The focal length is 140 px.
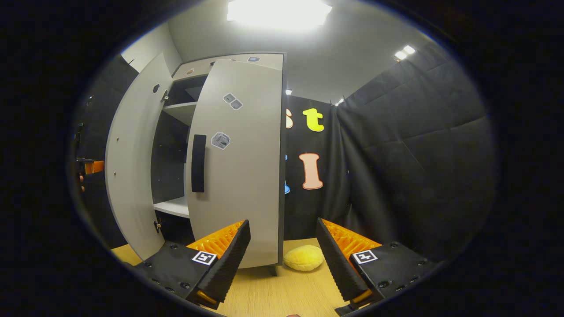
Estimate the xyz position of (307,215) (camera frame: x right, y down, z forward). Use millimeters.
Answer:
(186, 453, 964)

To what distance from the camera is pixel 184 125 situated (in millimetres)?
556

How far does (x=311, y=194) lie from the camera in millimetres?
987

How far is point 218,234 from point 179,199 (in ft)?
2.14

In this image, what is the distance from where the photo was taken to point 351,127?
1.10 metres

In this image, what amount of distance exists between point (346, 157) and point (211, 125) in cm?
110.5

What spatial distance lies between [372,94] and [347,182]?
2.952 ft

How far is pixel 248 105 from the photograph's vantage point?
340 millimetres

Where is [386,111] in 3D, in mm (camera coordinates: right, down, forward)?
(796, -441, 799)

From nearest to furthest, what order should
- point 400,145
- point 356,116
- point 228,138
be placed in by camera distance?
1. point 228,138
2. point 400,145
3. point 356,116

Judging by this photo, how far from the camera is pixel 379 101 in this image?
2.801 feet

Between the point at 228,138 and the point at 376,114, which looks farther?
the point at 376,114

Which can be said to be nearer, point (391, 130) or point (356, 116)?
point (391, 130)

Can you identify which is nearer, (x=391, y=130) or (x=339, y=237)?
(x=339, y=237)

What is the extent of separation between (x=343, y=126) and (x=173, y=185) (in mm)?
1357

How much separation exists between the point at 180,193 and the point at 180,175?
113 mm

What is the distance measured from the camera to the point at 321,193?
3.323 feet

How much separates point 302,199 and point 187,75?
3.452ft

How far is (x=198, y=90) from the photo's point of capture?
0.49 m

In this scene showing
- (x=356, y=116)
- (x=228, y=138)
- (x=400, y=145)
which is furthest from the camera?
(x=356, y=116)

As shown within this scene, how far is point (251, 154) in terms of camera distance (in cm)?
33.5

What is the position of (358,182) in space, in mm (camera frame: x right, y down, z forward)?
(613, 183, 1008)

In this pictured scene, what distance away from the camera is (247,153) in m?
0.33
